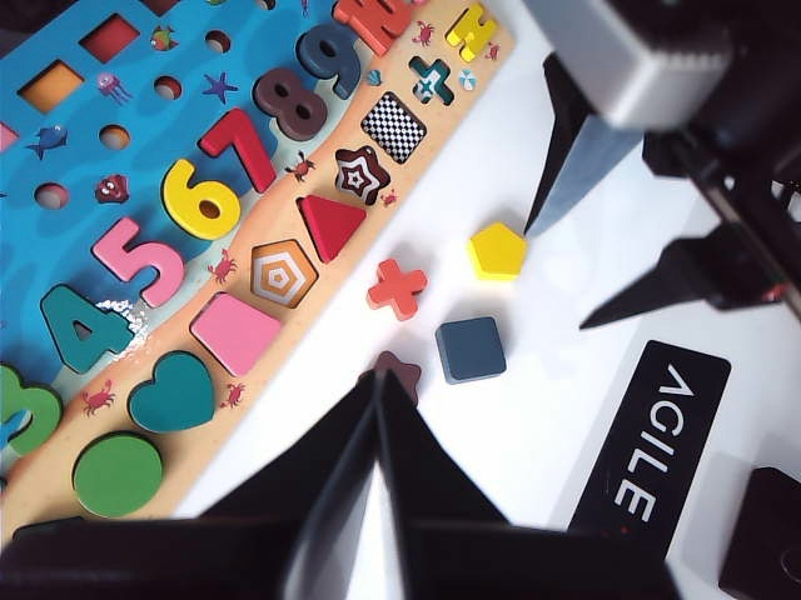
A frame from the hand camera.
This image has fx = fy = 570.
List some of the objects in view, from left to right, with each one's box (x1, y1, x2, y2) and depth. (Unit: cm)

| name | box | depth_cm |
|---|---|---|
| wooden puzzle board | [1, 1, 513, 541] | 25.1 |
| green circle block | [73, 432, 163, 518] | 26.1 |
| pink number five | [91, 218, 184, 308] | 27.4 |
| teal heart block | [128, 351, 214, 434] | 27.8 |
| yellow number six | [161, 159, 240, 240] | 30.1 |
| pink trapezoid block | [190, 292, 282, 376] | 29.6 |
| pink number five | [199, 108, 277, 192] | 30.9 |
| red triangle block | [298, 195, 367, 262] | 32.8 |
| brown star block | [335, 146, 390, 205] | 34.9 |
| red cross block | [367, 259, 428, 320] | 33.9 |
| brown star block | [372, 351, 422, 406] | 32.8 |
| dark blue square block | [436, 316, 506, 384] | 33.7 |
| yellow pentagon block | [468, 222, 527, 280] | 36.3 |

